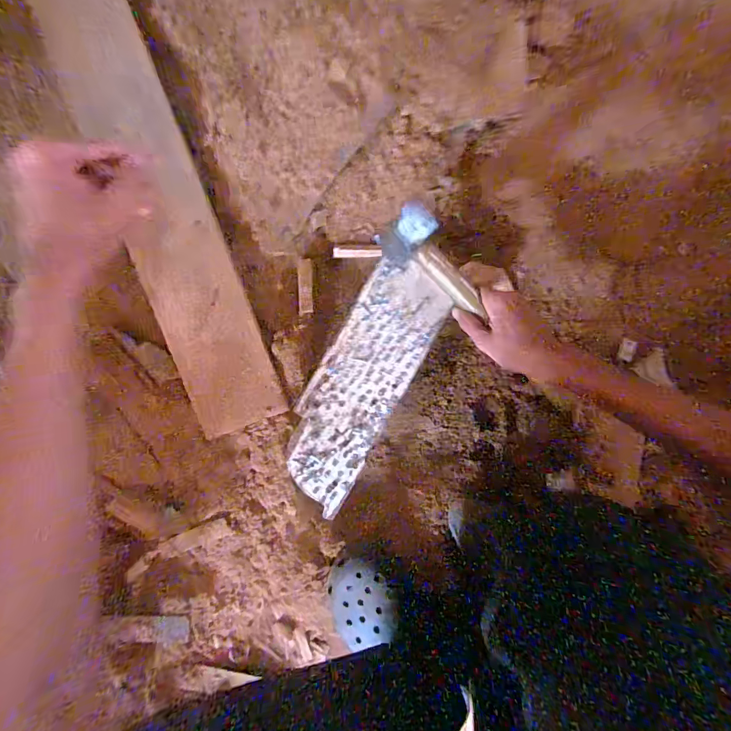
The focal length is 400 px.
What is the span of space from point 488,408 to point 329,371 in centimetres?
24.3

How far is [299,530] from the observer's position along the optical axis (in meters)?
0.54

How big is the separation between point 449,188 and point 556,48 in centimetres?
20.8

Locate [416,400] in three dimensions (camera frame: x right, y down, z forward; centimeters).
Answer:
(7.8, 5.3, 59.7)

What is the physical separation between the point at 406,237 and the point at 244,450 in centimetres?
34.9

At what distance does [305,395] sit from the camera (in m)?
0.51

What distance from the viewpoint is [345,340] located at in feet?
1.67

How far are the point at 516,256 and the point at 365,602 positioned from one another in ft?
1.70

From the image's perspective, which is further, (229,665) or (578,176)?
(229,665)

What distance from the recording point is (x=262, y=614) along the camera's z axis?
0.57 meters

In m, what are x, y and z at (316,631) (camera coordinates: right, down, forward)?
(-0.069, 0.379, 0.559)

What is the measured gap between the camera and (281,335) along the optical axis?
529mm

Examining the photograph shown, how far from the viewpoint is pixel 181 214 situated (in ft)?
1.69

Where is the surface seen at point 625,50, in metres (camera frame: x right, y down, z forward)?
(0.313, -0.378, 0.480)

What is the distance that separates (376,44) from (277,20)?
0.439 feet

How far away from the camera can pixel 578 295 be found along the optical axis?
54.3 centimetres

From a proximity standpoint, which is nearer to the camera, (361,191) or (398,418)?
(361,191)

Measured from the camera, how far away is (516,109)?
522mm

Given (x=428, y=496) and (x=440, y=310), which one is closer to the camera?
(x=440, y=310)

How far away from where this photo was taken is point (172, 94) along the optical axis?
1.661 feet

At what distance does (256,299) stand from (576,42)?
0.52 metres
